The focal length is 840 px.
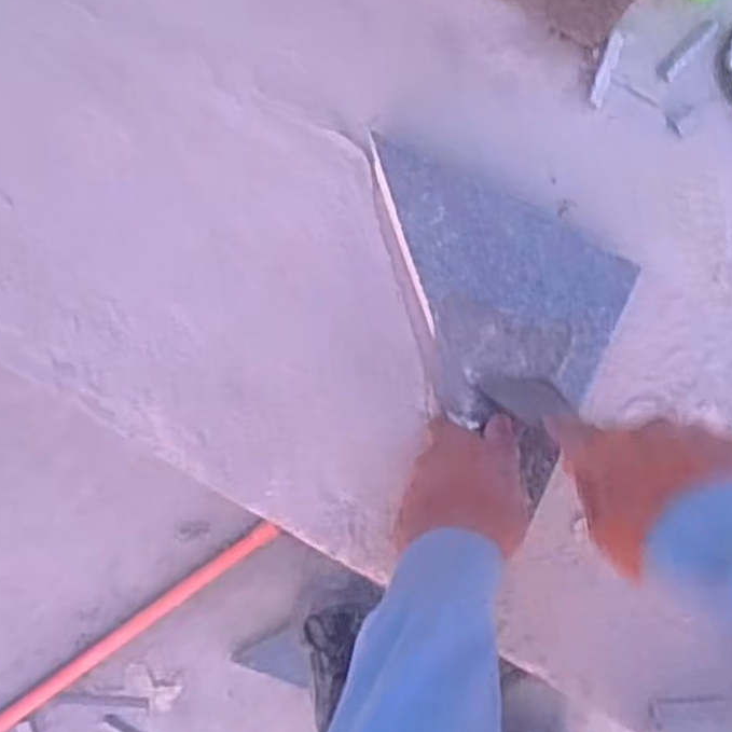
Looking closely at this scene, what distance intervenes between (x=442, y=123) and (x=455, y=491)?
0.264m

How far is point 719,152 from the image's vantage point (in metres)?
0.604

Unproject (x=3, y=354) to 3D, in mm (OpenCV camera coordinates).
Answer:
(-244, -9, 570)

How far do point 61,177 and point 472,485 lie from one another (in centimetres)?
34.9

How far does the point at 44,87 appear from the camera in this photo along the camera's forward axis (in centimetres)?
58.2

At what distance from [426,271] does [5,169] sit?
300 mm

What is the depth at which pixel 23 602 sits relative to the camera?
115.8 centimetres

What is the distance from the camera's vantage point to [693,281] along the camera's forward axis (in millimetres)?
599

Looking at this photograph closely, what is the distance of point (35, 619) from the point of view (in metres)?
1.154

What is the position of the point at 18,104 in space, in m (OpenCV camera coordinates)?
(-0.244, -0.184, 0.579)

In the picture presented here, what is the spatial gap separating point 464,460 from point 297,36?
0.330m

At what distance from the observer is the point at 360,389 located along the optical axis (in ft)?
1.918

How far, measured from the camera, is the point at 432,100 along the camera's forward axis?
0.594 meters

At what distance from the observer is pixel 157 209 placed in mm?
581

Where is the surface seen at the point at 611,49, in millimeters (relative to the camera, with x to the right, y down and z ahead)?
(182, -235, 602)

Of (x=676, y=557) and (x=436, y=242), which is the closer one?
(x=676, y=557)

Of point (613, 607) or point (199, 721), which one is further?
point (199, 721)

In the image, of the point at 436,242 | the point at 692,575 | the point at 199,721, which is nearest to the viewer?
the point at 692,575

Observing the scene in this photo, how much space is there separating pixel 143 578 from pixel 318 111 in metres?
0.764

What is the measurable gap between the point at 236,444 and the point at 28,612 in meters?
0.733

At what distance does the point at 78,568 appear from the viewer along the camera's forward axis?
3.769 ft

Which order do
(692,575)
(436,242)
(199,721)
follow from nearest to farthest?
(692,575), (436,242), (199,721)

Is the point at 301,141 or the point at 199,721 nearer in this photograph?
the point at 301,141
